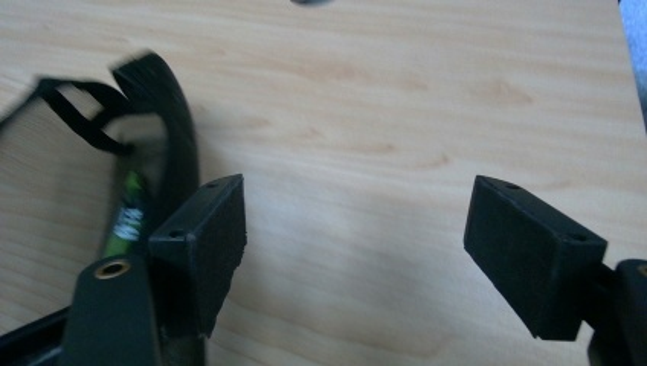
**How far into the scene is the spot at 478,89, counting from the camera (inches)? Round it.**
I'd estimate 9 inches.

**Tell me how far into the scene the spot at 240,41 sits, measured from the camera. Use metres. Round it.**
Close to 0.28 metres.

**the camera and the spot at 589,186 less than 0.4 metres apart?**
Yes.

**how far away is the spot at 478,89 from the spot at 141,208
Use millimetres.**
Best guess: 224 millimetres.

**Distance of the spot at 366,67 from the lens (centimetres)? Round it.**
About 25 centimetres.

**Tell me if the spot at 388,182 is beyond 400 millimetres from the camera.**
No.

